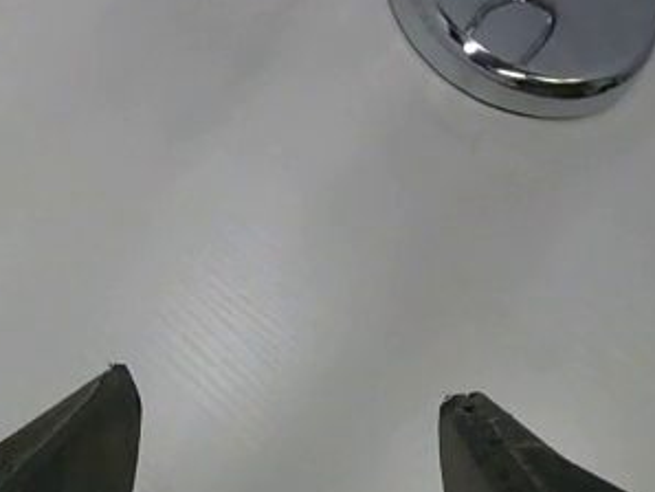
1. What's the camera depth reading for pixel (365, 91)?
41.3 centimetres
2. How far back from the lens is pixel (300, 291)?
36.6 centimetres
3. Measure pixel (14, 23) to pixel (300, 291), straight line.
17.1 centimetres
